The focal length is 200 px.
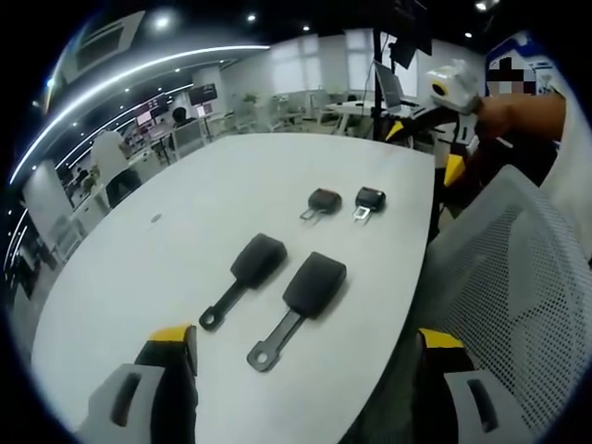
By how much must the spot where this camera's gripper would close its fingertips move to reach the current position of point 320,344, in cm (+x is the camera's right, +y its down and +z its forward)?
(1.4, 5.8, 6.8)

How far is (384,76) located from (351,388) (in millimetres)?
1093

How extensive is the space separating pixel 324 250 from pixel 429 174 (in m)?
0.395

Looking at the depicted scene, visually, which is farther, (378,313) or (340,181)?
(340,181)

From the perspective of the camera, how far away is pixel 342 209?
0.345 metres

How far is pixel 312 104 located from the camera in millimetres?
3577

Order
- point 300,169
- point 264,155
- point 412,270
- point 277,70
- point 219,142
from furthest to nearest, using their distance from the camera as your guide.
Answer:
point 277,70, point 219,142, point 264,155, point 300,169, point 412,270

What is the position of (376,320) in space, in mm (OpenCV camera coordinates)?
(83, 97, 196)

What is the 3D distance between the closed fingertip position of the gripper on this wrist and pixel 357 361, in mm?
101

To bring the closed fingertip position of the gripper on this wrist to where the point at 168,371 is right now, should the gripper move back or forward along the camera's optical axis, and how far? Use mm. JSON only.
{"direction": "back", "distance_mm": 64}

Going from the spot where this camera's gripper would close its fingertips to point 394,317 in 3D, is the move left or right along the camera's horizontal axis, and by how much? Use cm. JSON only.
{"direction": "right", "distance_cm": 10.1}

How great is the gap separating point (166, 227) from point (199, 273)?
189 millimetres

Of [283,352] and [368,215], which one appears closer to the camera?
[283,352]

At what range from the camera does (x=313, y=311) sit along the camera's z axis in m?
0.200

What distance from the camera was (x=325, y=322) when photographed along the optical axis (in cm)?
20.2

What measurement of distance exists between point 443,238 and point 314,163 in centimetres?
37.2

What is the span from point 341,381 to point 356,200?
29.1cm

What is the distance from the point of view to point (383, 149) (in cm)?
56.9

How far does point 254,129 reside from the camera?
3.504 meters

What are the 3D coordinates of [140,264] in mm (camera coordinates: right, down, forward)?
(-319, 57, 280)

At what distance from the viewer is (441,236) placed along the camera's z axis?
256 mm

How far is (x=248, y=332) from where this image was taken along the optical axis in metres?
0.197

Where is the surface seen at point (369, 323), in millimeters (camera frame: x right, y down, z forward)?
(73, 99, 195)

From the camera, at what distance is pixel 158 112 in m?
2.487

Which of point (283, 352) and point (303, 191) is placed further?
point (303, 191)

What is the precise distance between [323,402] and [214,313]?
0.163 meters

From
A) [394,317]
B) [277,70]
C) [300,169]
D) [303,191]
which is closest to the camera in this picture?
[394,317]
